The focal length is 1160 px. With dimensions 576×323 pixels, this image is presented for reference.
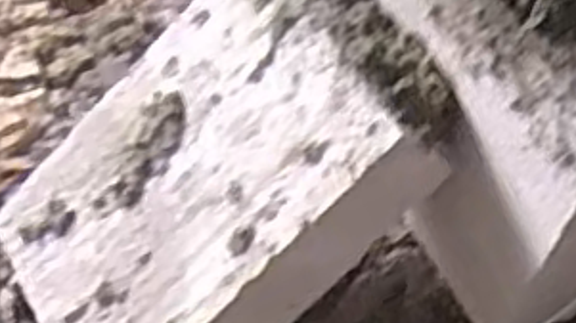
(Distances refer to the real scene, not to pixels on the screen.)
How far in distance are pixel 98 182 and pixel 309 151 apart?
16.3 cm

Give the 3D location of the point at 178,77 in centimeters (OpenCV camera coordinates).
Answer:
(-7.3, -5.6, 78.0)

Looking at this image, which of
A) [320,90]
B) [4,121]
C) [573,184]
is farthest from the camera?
[4,121]

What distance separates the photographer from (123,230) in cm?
77.5

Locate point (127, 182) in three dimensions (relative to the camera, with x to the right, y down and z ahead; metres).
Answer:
(-0.107, 0.014, 0.779)

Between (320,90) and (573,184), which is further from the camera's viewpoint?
(320,90)

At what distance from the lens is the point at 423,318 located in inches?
32.12

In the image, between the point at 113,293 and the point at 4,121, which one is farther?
the point at 4,121

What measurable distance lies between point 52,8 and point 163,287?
0.360 meters

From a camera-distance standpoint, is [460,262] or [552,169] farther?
[460,262]

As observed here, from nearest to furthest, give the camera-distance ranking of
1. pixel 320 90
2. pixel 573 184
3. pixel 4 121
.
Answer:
pixel 573 184, pixel 320 90, pixel 4 121

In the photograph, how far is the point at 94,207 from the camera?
0.791 meters

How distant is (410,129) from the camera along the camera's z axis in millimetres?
686

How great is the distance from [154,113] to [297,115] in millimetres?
112

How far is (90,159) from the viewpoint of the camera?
0.801 metres

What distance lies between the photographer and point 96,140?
803mm

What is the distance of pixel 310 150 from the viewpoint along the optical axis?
70.9 centimetres

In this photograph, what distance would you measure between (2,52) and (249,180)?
343 mm

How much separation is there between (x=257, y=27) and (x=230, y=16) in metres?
0.026

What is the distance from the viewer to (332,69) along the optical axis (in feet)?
2.332

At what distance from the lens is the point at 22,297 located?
2.686ft

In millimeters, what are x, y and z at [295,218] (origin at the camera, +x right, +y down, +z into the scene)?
(5, 35, 699)

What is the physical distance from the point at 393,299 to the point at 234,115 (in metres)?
0.181
